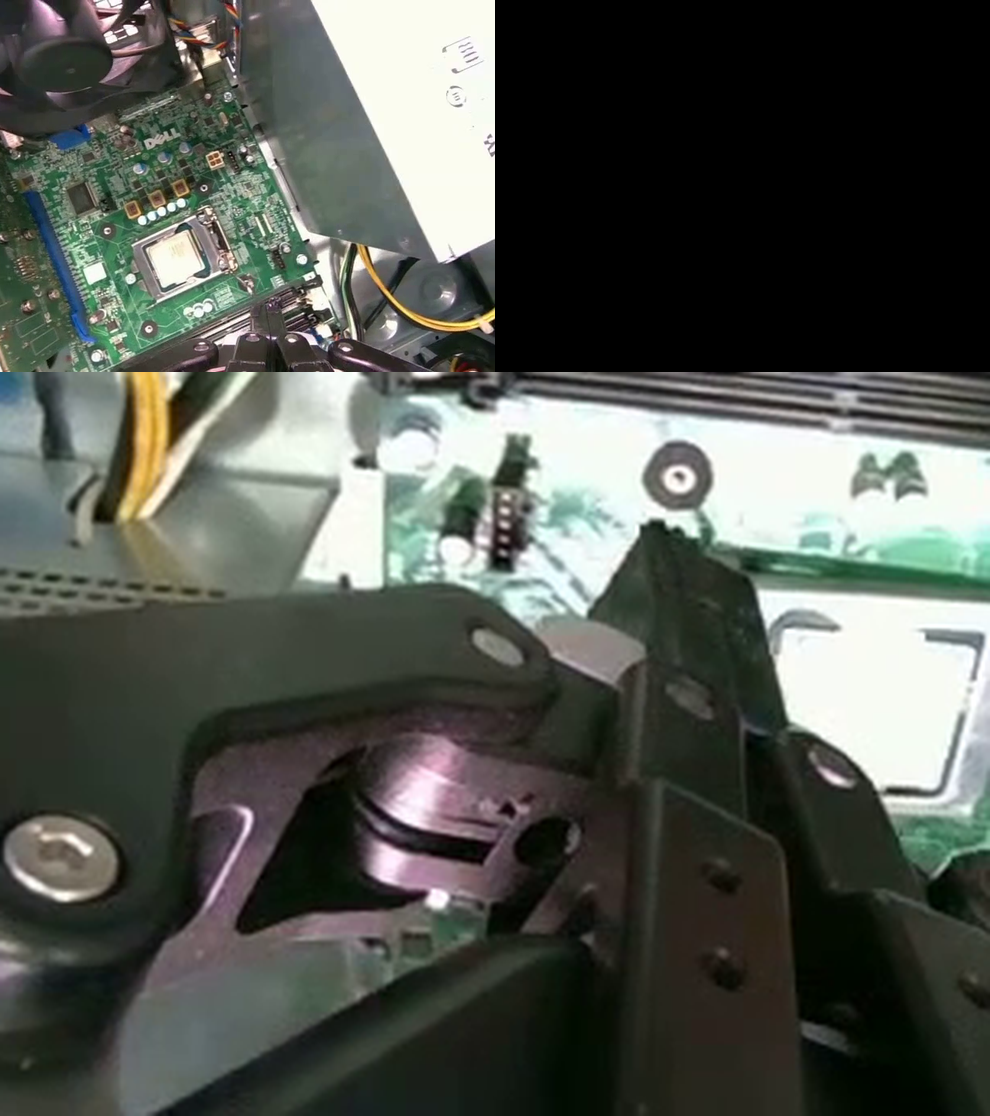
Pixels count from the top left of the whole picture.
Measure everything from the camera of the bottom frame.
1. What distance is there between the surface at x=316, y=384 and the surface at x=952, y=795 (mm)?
137 mm.
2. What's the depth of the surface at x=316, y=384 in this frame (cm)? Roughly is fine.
22 cm.
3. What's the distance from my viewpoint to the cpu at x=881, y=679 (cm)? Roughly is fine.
22 cm.
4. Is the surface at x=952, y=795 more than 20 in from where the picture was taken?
No.
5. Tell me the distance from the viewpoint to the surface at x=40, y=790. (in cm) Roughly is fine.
8 cm.
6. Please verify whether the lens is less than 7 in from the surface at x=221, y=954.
Yes.
